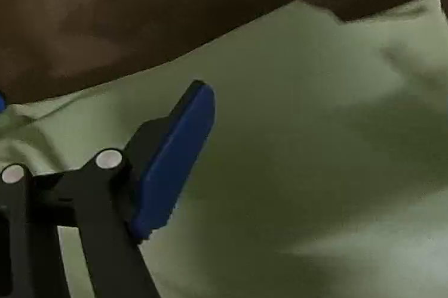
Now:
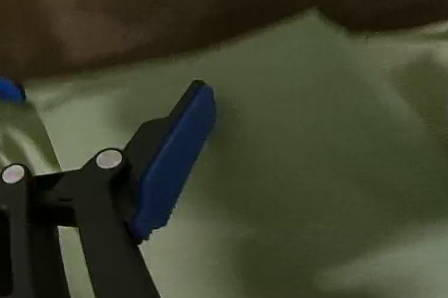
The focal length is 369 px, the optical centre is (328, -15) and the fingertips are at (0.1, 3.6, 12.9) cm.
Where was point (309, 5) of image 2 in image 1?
[286, 4]
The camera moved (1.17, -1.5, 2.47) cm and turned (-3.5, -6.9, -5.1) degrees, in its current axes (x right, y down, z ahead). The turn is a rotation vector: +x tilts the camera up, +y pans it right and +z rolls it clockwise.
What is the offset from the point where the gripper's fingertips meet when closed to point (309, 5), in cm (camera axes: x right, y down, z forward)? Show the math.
In image 1: (286, 4)
Lens distortion: small
With the camera's turn undone = (286, 4) rotated by (3.5, 6.9, 5.1) degrees = (330, -20)
Disparity in y = -20 − 5 = -25 px
Pixels from centre = -20 − (-15) = -5 px
Depth = (focal length × move down − pixels from centre × move ahead) ÷ disparity = (369 × (-1.5) − (-5) × 2.47) ÷ (-25) = (-553.5 − (-12.35)) ÷ (-25) = -541.15 ÷ (-25) = 21.6 cm
Right of the camera = (x − centre x) × depth ÷ focal length = (309 − 328) × 21.6 ÷ 369 = -1.1 cm
Down from the camera = (y − centre y) × depth ÷ focal length = (5 − (-15)) × 21.6 ÷ 369 = 1.2 cm
Offset = (right, down, depth) − fingertips = (-1.1, 1.2, 21.6) − (0.1, 3.6, 12.9) = (-1.2, -2.4, 8.7) cm
Would closing now pinch that exact spot? no
